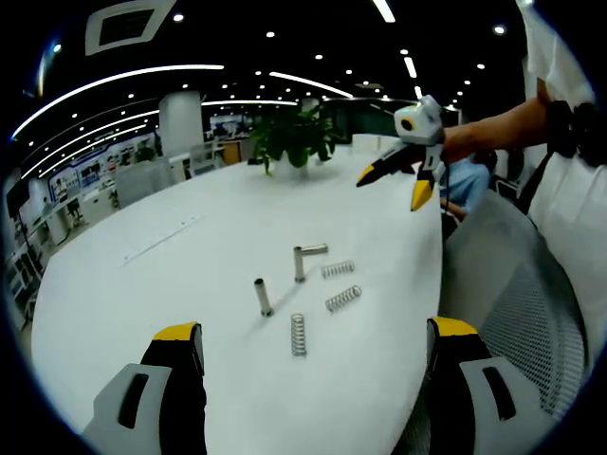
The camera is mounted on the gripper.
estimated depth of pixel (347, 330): 22.4 cm
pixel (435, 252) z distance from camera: 34.8 cm
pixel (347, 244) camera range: 38.8 cm
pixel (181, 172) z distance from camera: 228.3 cm
